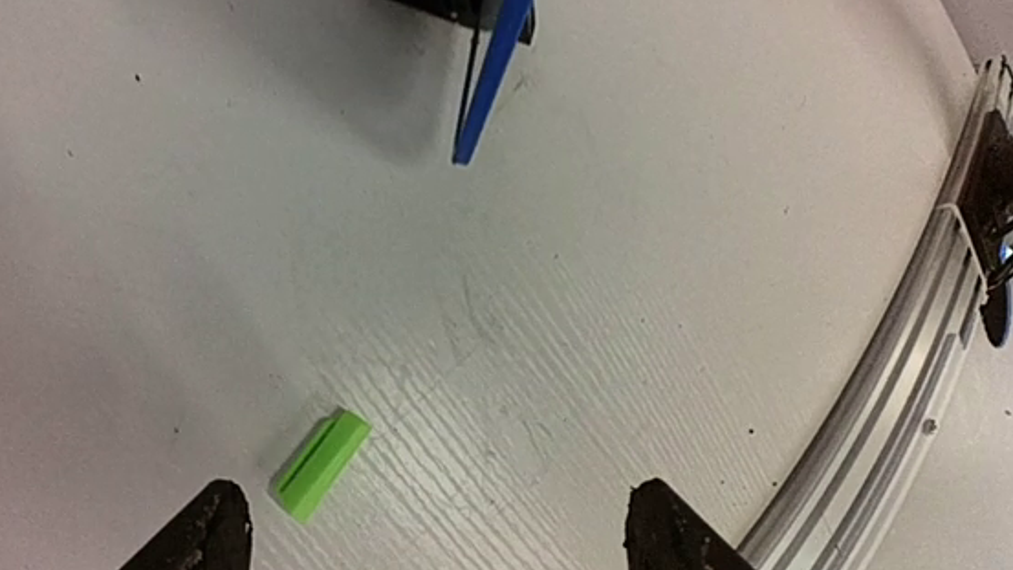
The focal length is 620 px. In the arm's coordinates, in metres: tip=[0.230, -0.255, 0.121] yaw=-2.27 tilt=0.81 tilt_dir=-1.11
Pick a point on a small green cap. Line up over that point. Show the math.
Small green cap: pixel (323, 462)
Where the gripper would land: (314, 438)
Gap right in the image ≈ 0.003 m
Gap up in the image ≈ -0.008 m
Image right, in the arm's axes = (cos(yaw), sin(yaw)) = (cos(-2.27), sin(-2.27)) = (-0.644, -0.765)
Image up, in the arm's axes = (-sin(yaw), cos(yaw)) = (0.765, -0.644)
Move = gap right * image right + gap up * image up = 0.003 * (-0.644, -0.765) + (-0.008) * (0.765, -0.644) = (-0.008, 0.003) m
New position = tip + move = (0.230, -0.255) + (-0.008, 0.003) = (0.222, -0.252) m
Distance to move = sqrt((-0.008)^2 + 0.003^2) = 0.009 m
Lined up before moving (within 0.02 m)? 0.009 < 0.02, so yes
